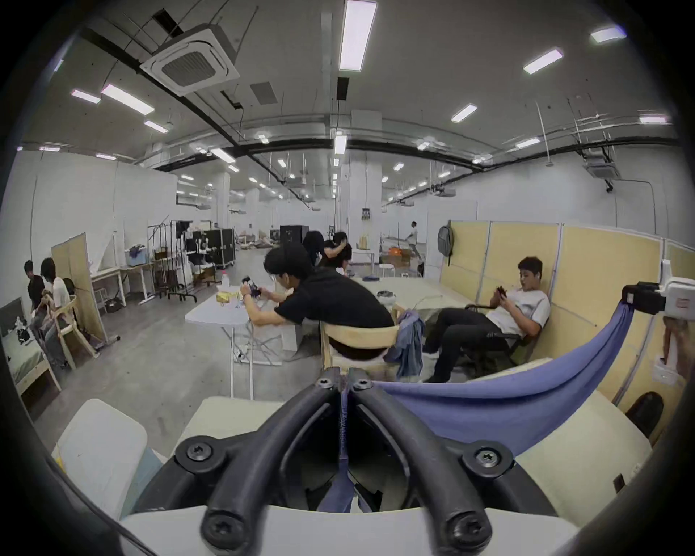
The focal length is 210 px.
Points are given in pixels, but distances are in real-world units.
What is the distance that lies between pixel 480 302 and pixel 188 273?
5435 mm

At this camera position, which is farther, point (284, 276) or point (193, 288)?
point (193, 288)

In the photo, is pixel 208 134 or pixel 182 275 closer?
pixel 182 275

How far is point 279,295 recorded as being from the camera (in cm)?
126.5

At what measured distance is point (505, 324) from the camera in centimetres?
119.0

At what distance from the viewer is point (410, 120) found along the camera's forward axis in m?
5.567

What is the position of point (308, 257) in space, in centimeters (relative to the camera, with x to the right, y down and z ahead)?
(-20.3, -11.5, 105.6)

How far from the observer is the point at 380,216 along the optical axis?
6.130m

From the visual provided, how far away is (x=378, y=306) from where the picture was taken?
104.5cm

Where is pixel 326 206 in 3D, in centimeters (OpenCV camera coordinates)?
(-75.5, -253.8, 691.5)

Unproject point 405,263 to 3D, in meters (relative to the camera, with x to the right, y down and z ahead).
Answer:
(1.809, -0.485, 6.279)

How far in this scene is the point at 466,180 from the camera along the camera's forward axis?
24.618 ft

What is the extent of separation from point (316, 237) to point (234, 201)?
4.954 m

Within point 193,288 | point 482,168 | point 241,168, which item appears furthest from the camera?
point 241,168

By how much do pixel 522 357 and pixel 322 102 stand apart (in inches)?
282.19

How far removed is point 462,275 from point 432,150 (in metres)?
5.299

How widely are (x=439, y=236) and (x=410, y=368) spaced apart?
2436mm

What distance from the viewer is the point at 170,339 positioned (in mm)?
1779

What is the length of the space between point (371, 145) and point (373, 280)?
450.6 centimetres

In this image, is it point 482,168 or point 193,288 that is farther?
point 482,168

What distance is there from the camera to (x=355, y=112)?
17.061 ft

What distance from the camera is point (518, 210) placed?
524.3cm

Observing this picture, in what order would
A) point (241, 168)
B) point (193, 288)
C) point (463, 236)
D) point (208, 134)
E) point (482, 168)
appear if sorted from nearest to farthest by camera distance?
point (463, 236), point (193, 288), point (208, 134), point (482, 168), point (241, 168)
